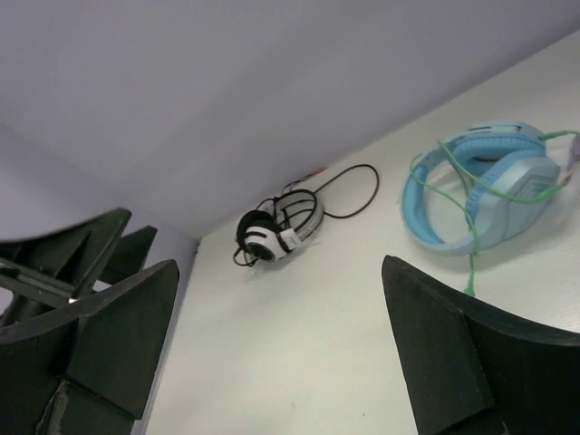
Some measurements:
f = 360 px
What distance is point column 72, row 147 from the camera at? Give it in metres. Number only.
0.910
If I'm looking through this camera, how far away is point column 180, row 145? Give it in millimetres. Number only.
868
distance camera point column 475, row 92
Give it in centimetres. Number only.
65.2
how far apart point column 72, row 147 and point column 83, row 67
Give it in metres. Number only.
0.255
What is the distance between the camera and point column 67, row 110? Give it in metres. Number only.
0.821
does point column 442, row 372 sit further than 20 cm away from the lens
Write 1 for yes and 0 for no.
0
